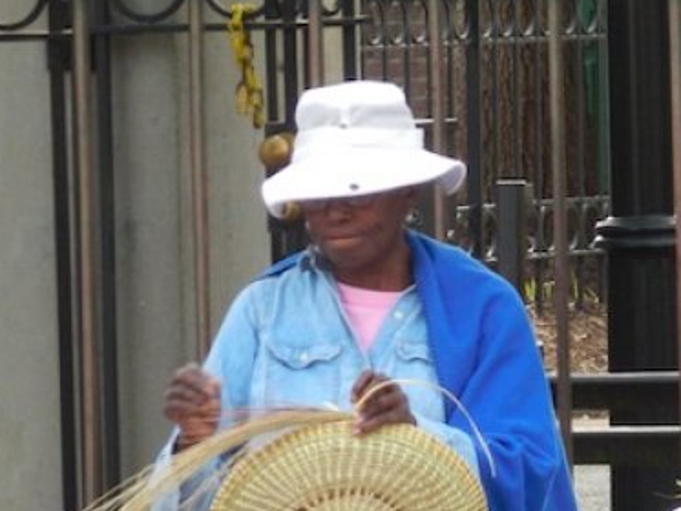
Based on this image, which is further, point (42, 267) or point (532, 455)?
point (42, 267)

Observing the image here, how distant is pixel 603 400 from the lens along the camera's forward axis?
15.6 meters

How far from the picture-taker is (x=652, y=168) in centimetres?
1599

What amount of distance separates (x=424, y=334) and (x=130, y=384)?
269 centimetres

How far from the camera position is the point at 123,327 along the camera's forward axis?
13.3 metres

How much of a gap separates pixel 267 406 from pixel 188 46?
70.8 inches

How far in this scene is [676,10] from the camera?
11.4 m

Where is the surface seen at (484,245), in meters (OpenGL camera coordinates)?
(0.47, 0.03, -20.78)

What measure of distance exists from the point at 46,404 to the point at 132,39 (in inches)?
31.4

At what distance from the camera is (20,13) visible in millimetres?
13644

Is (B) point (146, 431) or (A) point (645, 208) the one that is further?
(A) point (645, 208)

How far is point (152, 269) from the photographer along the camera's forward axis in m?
13.3

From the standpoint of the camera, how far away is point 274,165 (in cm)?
1151

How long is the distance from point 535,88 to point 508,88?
122 cm

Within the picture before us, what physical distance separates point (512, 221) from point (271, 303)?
4.43 ft

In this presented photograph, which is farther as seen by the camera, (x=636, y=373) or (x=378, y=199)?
(x=636, y=373)

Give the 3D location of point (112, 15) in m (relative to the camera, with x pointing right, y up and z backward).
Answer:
(-0.46, 0.49, -12.96)

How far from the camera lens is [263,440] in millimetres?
10092

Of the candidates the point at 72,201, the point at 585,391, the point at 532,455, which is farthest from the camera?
the point at 585,391

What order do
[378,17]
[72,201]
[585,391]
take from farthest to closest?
[378,17]
[585,391]
[72,201]

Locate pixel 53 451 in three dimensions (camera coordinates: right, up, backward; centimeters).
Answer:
(-60, -41, -1338)

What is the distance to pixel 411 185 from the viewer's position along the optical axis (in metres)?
10.5

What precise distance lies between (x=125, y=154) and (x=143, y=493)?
9.41 feet
